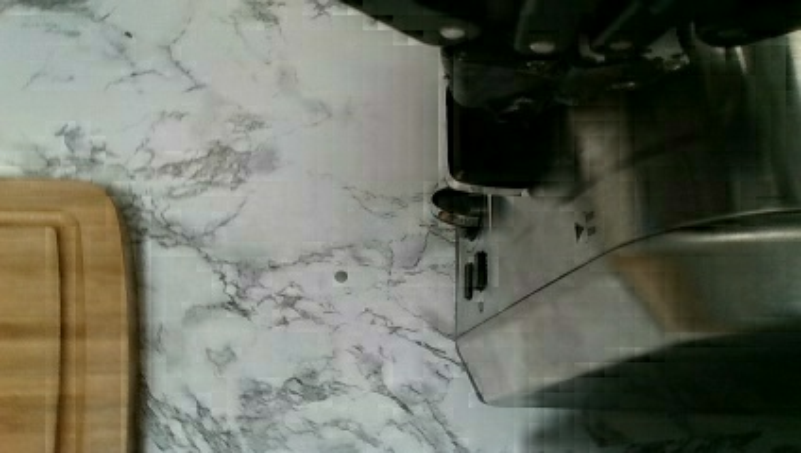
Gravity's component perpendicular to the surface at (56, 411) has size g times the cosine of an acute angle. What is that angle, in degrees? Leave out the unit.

6

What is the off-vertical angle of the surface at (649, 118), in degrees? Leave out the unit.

28

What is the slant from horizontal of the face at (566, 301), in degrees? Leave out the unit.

85

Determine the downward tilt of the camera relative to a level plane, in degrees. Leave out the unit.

68

